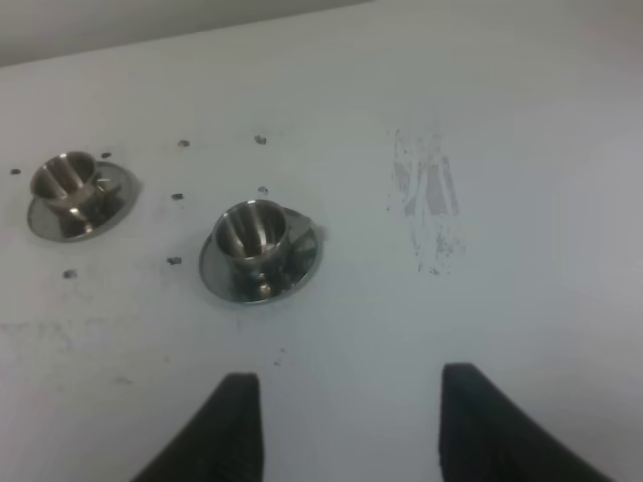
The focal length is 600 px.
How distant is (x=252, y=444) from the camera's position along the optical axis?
10.7cm

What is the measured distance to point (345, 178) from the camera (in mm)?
515

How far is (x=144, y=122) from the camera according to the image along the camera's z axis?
2.010ft

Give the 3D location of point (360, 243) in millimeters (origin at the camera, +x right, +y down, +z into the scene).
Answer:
(31, -1, 467)

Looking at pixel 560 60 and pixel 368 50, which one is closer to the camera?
pixel 560 60

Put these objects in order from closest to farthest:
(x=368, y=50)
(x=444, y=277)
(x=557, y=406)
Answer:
1. (x=557, y=406)
2. (x=444, y=277)
3. (x=368, y=50)

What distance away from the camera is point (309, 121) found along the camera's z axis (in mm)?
571

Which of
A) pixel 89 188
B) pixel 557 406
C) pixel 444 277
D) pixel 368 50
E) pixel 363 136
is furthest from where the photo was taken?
pixel 368 50

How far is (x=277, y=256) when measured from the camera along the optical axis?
1.424 feet

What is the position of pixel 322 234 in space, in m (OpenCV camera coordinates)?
(0.001, -0.009, 0.480)

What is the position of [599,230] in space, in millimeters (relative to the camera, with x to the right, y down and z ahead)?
(201, -11, 440)

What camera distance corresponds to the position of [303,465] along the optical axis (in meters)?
0.366

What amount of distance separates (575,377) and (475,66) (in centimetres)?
32.6

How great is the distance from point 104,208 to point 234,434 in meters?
0.467

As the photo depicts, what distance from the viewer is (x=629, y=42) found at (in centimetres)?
56.7

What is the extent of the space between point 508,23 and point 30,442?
563 mm

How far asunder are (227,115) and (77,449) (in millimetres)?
334

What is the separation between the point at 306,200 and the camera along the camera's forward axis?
1.661 feet

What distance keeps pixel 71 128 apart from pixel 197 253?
0.795ft

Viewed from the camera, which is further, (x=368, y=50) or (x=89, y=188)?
(x=368, y=50)

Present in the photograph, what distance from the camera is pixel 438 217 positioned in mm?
472

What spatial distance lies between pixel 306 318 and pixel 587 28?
1.334 ft

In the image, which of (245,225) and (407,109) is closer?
(245,225)
